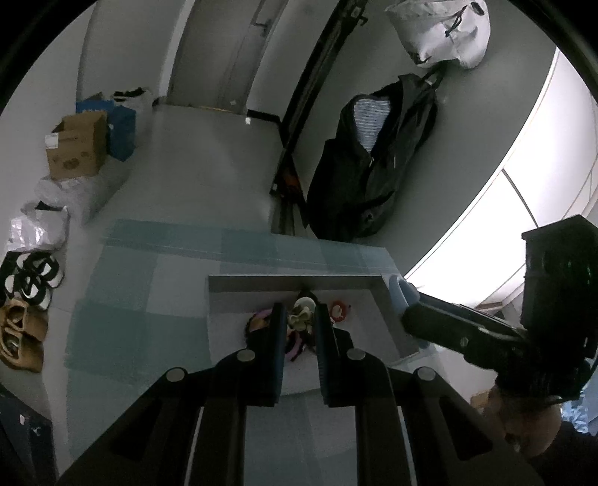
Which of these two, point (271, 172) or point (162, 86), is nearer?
point (271, 172)

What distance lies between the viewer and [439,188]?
404 mm

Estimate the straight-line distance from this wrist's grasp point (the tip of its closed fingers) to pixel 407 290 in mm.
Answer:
79

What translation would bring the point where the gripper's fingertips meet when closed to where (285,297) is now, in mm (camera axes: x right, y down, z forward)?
(-12, 5, 84)

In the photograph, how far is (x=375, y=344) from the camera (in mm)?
229

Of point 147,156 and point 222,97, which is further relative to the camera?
point 222,97

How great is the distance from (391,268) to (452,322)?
273 mm

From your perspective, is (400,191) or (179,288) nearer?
(179,288)

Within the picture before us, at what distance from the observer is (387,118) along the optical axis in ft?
1.293

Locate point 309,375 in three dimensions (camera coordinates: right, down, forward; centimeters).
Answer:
(1.0, 11.3, 19.7)

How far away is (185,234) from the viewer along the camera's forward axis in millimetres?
257

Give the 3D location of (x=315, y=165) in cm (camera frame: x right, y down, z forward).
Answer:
(7.6, -40.1, 97.6)

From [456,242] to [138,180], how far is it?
4.045 ft

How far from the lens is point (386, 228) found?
0.555 meters

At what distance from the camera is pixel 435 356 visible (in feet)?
0.857

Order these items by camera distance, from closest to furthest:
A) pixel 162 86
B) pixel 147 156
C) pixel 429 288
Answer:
pixel 429 288 < pixel 147 156 < pixel 162 86

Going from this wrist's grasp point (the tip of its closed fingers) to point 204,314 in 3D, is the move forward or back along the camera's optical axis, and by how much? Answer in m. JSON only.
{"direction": "forward", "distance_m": 0.071}

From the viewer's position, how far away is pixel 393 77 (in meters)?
0.494

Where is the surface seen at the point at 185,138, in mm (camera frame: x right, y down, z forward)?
(-759, -777, 1270)

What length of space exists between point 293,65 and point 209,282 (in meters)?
2.316

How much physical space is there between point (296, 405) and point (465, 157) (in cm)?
49.0

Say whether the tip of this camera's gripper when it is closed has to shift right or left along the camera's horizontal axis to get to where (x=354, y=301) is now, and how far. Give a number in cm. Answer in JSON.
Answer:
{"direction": "right", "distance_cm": 6.4}

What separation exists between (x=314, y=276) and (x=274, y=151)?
5.194 ft

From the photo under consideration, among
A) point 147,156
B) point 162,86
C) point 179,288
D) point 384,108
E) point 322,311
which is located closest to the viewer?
point 322,311

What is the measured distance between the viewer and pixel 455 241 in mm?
412

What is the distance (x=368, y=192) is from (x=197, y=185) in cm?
84.0

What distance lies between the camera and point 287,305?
0.221 m
